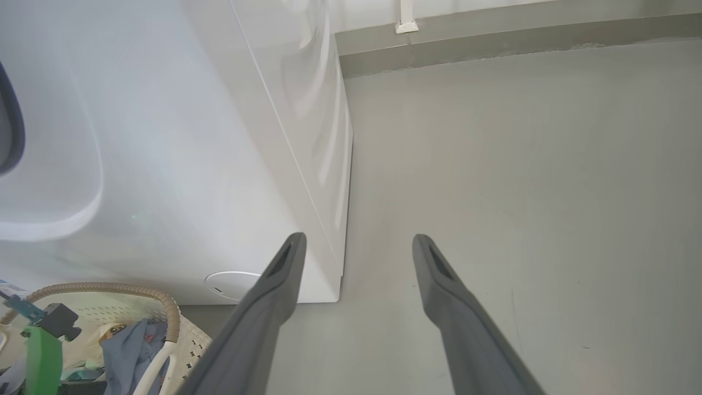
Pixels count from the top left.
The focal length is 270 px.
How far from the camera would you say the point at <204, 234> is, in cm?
24.0 centimetres
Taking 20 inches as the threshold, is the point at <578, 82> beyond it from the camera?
Yes
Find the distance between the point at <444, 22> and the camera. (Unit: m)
0.829 metres
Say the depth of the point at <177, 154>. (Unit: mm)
170 millimetres
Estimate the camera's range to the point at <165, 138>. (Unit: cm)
16.0 centimetres
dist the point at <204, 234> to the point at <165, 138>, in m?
0.107 metres
